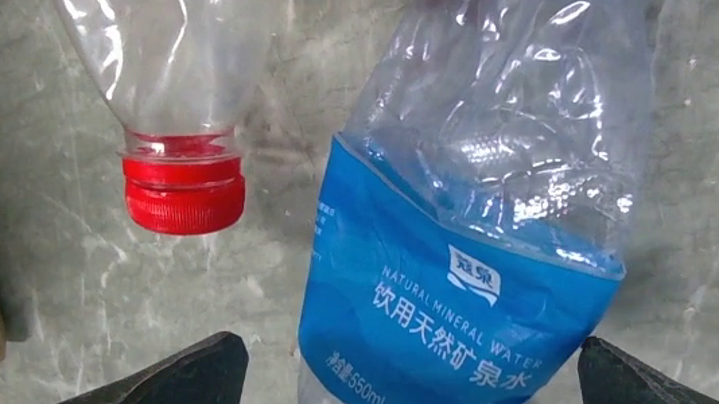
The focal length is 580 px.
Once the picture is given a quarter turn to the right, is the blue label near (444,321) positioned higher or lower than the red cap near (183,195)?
lower
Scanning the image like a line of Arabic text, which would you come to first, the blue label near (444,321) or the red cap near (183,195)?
the blue label
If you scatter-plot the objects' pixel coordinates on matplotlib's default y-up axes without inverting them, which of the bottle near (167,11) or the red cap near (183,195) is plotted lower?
the bottle
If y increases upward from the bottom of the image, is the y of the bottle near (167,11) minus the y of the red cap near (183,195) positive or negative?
positive
